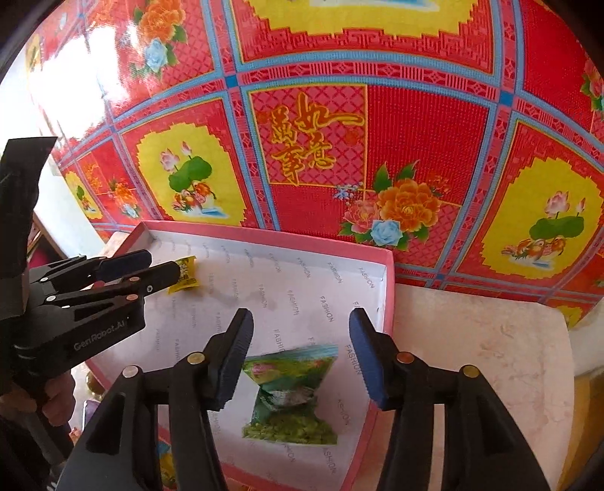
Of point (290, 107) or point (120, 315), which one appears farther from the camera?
point (290, 107)

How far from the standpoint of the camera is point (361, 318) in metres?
0.103

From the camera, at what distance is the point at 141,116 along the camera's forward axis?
129mm

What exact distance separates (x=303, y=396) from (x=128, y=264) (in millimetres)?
171

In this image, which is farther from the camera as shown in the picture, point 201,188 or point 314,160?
point 201,188

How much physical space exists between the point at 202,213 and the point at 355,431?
21.3cm

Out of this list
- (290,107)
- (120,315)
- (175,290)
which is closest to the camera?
(120,315)

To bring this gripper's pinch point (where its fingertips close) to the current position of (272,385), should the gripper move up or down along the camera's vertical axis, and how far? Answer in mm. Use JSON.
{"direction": "down", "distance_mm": 32}

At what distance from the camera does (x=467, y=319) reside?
0.147 metres

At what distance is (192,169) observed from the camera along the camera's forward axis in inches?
6.39

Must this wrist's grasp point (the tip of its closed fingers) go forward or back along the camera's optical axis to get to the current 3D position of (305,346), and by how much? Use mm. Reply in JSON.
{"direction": "forward", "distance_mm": 24}

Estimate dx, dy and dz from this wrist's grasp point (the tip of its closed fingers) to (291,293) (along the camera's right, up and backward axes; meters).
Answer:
(-0.010, 0.004, -0.054)

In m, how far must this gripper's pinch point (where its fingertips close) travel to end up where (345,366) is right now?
0.049

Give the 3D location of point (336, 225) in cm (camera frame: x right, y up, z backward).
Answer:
(2.5, 2.0, -16.5)

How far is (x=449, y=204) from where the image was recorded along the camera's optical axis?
121mm

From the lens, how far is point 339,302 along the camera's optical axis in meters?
0.173

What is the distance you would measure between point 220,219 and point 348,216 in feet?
0.377

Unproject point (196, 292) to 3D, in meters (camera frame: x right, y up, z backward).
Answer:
(-0.096, -0.036, -0.193)

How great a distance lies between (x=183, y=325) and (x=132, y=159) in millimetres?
166

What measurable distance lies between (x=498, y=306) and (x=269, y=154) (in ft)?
0.732

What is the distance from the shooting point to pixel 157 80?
0.104 meters

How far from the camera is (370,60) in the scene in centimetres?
7.7

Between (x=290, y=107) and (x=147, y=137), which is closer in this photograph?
(x=290, y=107)

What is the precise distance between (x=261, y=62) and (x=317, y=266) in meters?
0.156

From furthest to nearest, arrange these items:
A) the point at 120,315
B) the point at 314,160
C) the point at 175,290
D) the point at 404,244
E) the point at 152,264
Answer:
the point at 152,264 > the point at 175,290 > the point at 404,244 > the point at 314,160 > the point at 120,315

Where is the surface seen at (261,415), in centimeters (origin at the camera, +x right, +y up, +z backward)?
(-2.2, -8.7, -10.1)

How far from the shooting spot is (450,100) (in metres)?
0.077
